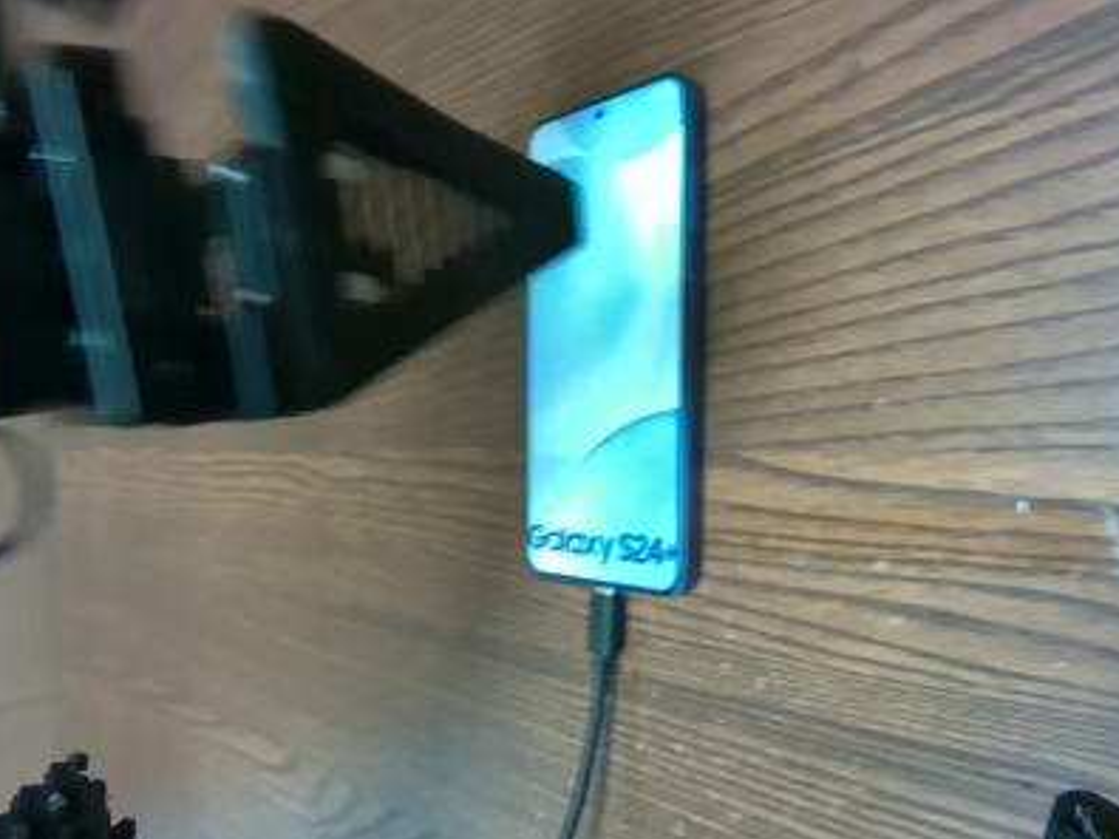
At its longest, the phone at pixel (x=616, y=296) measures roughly 15.5 centimetres.
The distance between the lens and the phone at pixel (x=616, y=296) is 29.2 centimetres.
